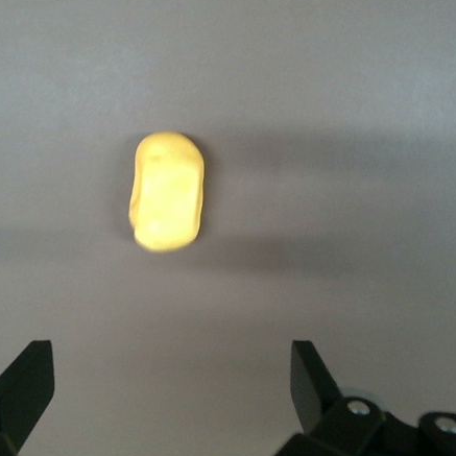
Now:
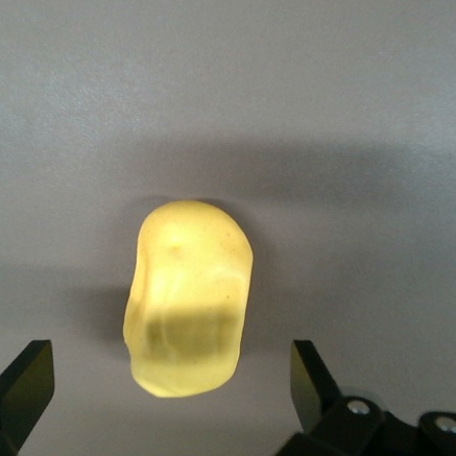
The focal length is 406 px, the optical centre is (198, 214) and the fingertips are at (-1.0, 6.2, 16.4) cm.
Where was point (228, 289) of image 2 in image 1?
[187, 177]
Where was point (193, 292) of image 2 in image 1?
[167, 182]
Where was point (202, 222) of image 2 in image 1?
[172, 140]
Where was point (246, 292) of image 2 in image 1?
[198, 179]
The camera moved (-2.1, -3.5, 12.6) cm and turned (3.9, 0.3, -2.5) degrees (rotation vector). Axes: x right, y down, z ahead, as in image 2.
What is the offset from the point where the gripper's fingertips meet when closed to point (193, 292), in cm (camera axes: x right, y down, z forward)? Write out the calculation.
Same point in image 1: (167, 182)
Lens distortion: small
Without the rotation = (167, 182) rotated by (-3.9, -0.3, 2.5) degrees = (166, 208)
Parallax in y = 208 − 292 = -84 px
Pixels from centre = 208 − 214 = -6 px
Depth = (focal length × move down − pixels from centre × move ahead) / parallax = (406 × (-3.5) − (-6) × 12.6) / (-84) = (-1421 − (-75.6)) / (-84) = -1345.4 / (-84) = 16.0 cm
Right of the camera = (x − centre x) × depth / focal length = (193 − 198) × 16.0 / 406 = -0.2 cm
Down from the camera = (y − centre y) × depth / focal length = (292 − 214) × 16.0 / 406 = 3.1 cm
From the fingertips = (right, down, depth) − fingertips = (-0.2, 3.1, 16.0) − (-1.0, 6.2, 16.4) = (0.8, -3.1, -0.4) cm
Between the fingers? no
